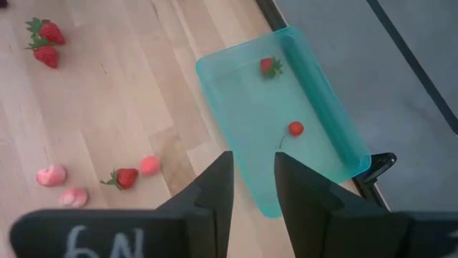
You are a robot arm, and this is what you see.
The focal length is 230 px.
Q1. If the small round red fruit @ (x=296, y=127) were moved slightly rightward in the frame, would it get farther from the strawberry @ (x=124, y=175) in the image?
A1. yes

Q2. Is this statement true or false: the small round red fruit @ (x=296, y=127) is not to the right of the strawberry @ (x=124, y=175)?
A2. false

